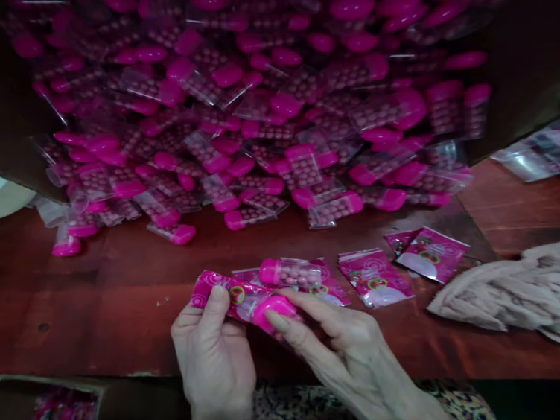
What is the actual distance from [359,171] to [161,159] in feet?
0.84

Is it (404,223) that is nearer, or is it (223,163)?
(223,163)

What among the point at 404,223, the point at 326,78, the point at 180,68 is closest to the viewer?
the point at 180,68

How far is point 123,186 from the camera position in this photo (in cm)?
26.6

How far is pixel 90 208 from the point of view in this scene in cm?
27.6

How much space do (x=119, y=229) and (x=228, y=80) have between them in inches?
12.25

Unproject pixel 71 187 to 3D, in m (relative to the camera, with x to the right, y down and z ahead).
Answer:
(-0.289, -0.042, 0.275)

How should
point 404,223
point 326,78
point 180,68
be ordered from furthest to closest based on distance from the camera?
point 404,223 > point 326,78 > point 180,68

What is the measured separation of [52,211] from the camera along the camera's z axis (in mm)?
324

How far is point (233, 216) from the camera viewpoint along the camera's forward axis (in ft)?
1.05

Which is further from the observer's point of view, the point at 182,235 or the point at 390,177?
the point at 390,177

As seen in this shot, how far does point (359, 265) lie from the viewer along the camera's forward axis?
302 mm

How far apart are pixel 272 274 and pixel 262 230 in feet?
0.26

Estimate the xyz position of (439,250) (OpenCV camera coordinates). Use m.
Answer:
(0.178, 0.063, 0.315)

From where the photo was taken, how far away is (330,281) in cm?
29.4

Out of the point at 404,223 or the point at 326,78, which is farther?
the point at 404,223

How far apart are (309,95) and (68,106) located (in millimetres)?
301

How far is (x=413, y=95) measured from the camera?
0.938ft

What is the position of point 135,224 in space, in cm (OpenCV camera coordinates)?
(-22.1, 2.9, 32.5)

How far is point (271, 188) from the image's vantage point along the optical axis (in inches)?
12.65

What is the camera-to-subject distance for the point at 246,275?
295 millimetres

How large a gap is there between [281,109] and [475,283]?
33.4 centimetres

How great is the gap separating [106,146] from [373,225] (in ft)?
1.17
